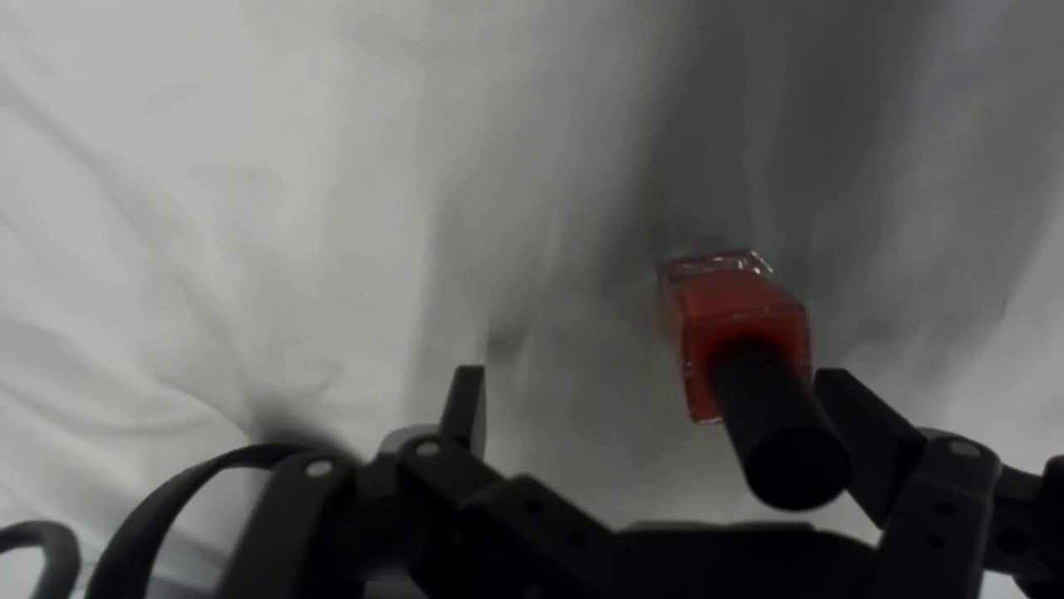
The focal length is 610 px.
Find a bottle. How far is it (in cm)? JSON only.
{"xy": [736, 324], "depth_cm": 13.2}
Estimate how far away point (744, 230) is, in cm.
16.6
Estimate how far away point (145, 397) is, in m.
0.20
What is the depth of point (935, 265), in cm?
16.5
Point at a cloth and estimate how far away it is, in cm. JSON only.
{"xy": [250, 209], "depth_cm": 17.5}
